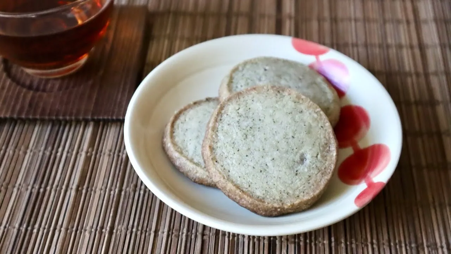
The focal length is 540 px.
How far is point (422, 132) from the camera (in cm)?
28.6
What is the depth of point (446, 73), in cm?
31.4
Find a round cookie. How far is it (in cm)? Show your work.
Location: (270, 149)
Opposite edges: (211, 117), (328, 182)
Span in pixels = √((328 - 211)² + (182 - 117)²) = 134 px
Physical span ≈ 6.0 cm
Depth = focal length × physical span / span in pixels = 540 × 6.0 / 134 = 24.2 cm
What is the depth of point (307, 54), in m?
0.294
